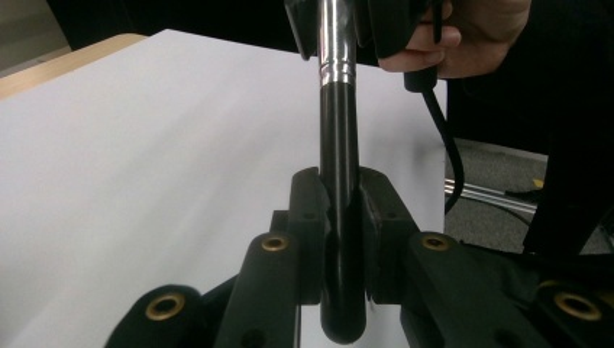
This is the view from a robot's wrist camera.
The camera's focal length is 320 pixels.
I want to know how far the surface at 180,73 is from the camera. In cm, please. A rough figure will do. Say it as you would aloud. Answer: forty-four centimetres
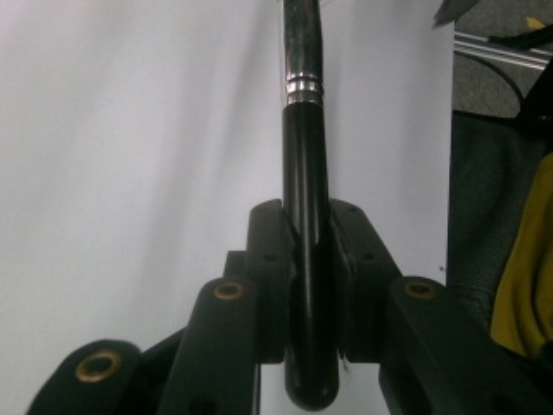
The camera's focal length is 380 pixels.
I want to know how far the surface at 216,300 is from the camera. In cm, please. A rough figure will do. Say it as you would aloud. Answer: six centimetres
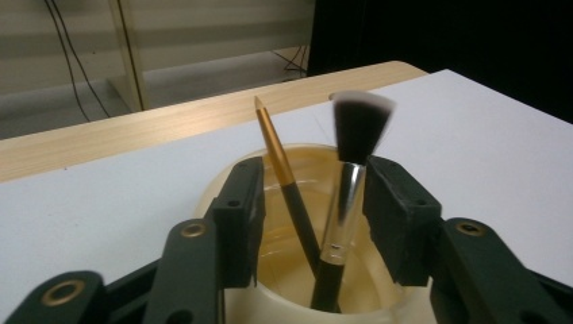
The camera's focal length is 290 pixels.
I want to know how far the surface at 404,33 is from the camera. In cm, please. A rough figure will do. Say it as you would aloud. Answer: one hundred fifteen centimetres
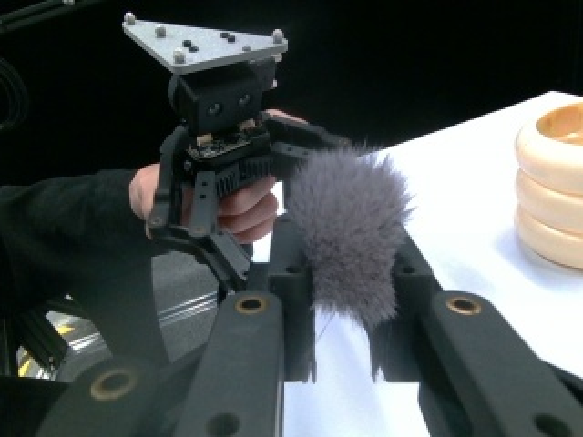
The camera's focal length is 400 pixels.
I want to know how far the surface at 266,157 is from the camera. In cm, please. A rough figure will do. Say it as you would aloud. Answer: twenty-four centimetres
